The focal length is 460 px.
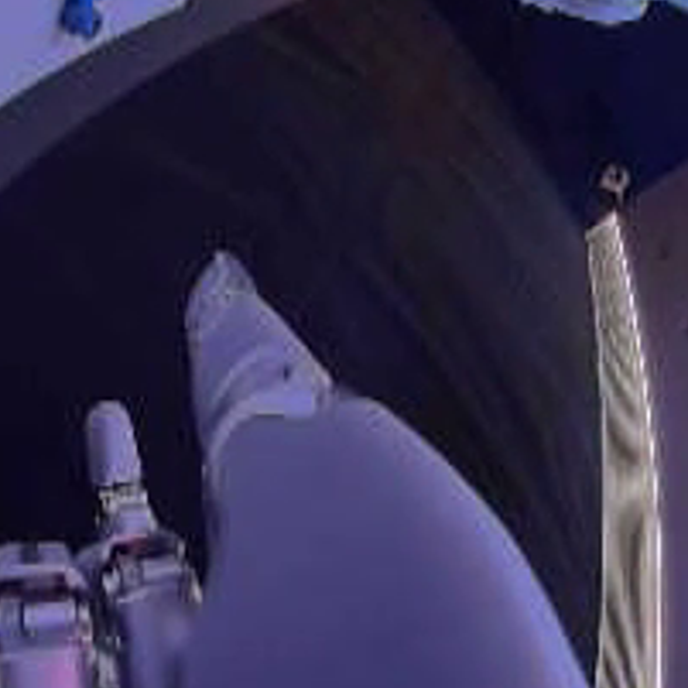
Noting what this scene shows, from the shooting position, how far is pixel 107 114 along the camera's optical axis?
1.278ft

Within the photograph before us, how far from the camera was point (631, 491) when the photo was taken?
5.270 feet

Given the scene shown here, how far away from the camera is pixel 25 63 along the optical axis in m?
0.224

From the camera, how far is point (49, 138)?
0.321m

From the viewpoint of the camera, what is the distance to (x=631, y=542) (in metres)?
1.482

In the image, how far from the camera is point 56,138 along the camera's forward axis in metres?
0.331

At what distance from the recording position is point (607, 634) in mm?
1317

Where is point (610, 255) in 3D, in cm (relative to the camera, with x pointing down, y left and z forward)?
(-48.2, -155.8, 256.6)

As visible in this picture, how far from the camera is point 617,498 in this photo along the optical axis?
1618mm

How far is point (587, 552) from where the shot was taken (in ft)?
4.628
